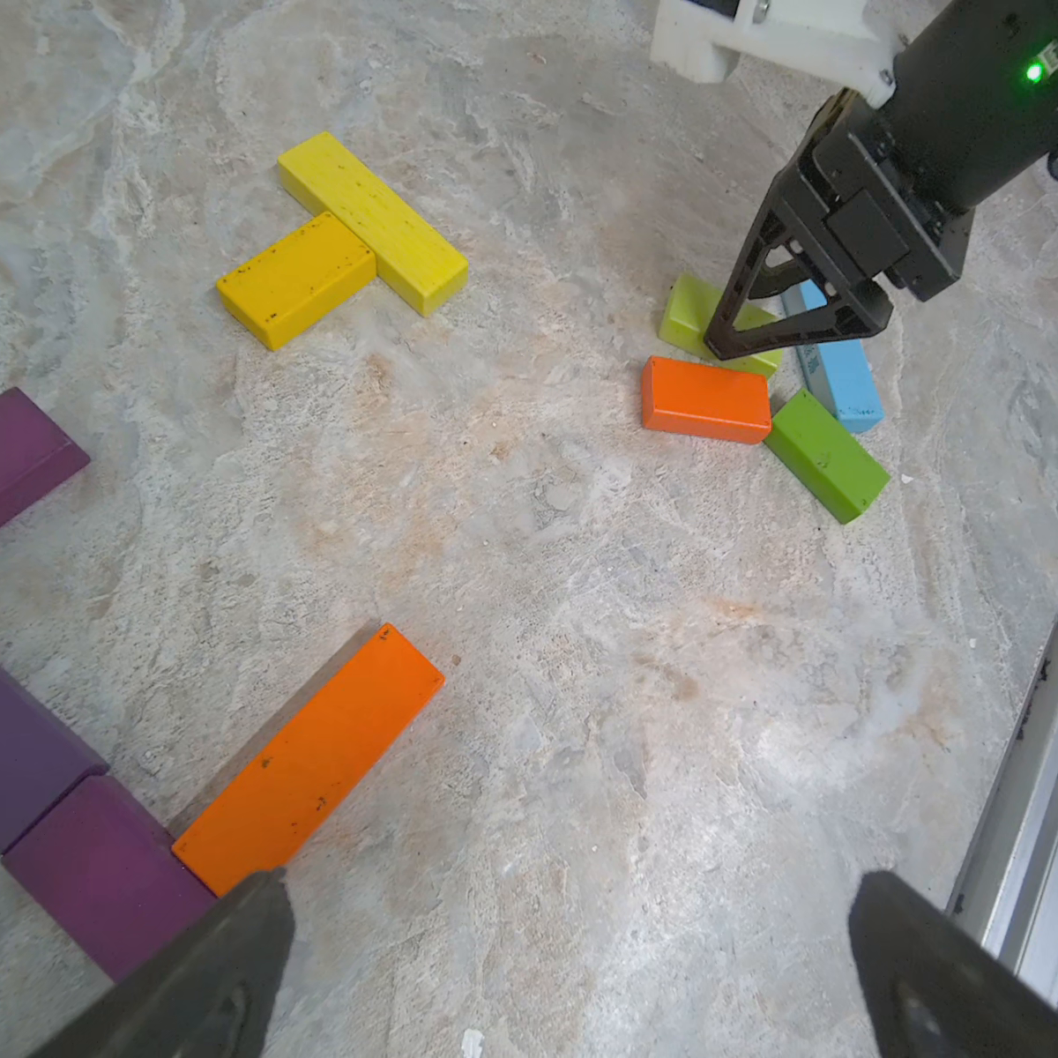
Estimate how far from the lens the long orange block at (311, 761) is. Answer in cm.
18.7 cm.

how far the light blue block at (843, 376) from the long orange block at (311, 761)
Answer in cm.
28.3 cm.

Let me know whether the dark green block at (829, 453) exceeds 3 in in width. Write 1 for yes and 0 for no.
0

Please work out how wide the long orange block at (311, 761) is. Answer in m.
0.029 m.

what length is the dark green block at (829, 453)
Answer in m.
0.059 m.

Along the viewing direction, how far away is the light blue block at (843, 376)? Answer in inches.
11.6 in.

